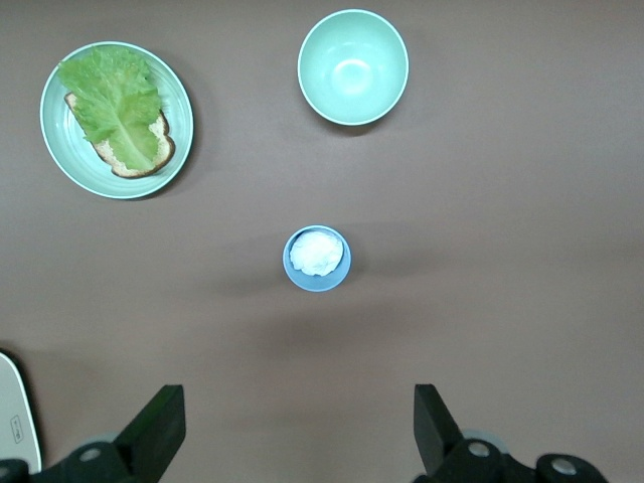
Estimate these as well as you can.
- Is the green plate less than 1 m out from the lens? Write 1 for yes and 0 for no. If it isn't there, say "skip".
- 1
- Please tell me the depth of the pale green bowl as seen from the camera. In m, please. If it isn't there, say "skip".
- 0.511 m.
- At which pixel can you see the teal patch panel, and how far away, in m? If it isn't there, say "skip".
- skip
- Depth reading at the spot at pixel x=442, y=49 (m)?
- 0.513 m.
